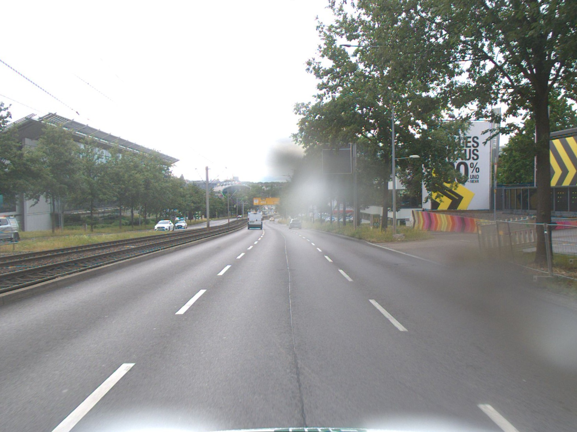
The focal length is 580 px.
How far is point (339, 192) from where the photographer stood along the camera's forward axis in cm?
6169

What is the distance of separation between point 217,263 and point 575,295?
429 inches

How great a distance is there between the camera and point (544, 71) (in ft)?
48.8

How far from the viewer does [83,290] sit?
459 inches

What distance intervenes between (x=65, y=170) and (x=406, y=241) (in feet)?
139

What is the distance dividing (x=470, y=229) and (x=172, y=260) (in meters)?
23.5

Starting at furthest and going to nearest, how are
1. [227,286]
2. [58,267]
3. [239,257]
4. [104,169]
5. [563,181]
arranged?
[104,169] → [563,181] → [239,257] → [58,267] → [227,286]

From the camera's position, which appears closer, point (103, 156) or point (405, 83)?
point (405, 83)

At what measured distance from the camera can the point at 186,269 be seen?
1628cm

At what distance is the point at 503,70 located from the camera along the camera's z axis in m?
15.6

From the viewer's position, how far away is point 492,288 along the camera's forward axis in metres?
12.3

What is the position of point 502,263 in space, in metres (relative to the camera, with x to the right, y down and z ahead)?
(5.80, 1.24, 15.75)

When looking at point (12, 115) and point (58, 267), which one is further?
point (12, 115)

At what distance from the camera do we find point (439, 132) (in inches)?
1337

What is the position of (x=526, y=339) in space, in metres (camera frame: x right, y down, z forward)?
(3.02, 1.49, 7.40)

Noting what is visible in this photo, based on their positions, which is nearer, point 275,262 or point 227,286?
point 227,286

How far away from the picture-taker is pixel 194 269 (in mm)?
16443

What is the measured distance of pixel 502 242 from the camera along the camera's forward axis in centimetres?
1584

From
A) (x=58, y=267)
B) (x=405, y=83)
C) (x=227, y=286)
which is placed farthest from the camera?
(x=58, y=267)

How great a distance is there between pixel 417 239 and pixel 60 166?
42954 mm

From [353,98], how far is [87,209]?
4995cm

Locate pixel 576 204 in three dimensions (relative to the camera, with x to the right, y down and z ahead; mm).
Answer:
(18140, -681, 36661)

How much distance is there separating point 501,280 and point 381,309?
501 centimetres
